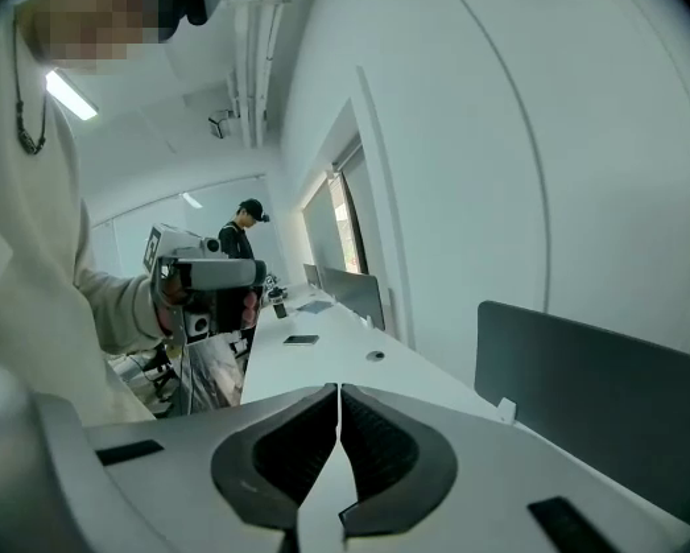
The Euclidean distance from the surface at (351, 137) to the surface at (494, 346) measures 120.0cm.
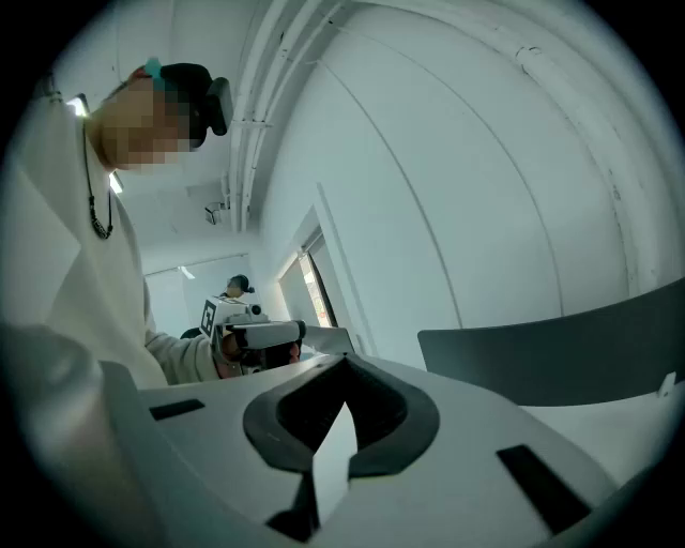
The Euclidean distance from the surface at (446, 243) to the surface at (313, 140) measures 105.4cm.
